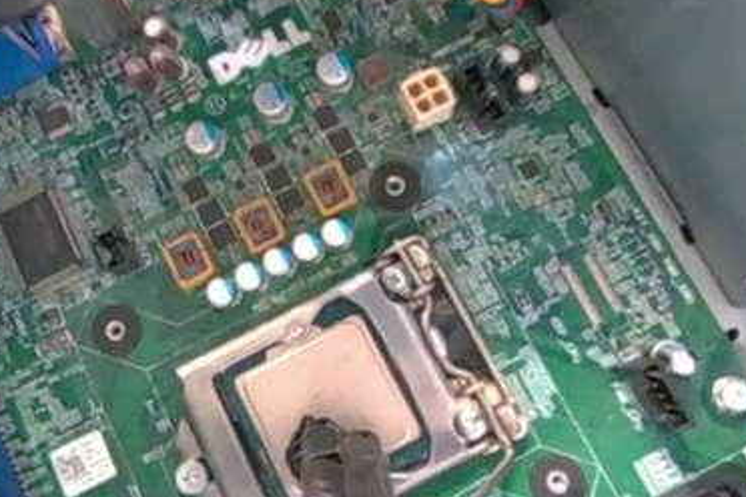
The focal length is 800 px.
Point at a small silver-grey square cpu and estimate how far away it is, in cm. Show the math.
Pixel: (329, 391)
Edge pixels: (263, 442), (392, 372)
Apparent size = √((392 − 263)² + (442 − 372)²) = 147 px
Actual size ≈ 3.3 cm
Depth = focal length × actual size ÷ apparent size = 800 × 3.3 ÷ 147 = 18.0 cm
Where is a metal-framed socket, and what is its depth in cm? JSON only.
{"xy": [462, 337], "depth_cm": 18.4}
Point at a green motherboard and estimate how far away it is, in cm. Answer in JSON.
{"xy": [251, 169], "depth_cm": 19.8}
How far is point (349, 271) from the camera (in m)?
0.190
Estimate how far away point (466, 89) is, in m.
0.188
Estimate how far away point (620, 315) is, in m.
0.185
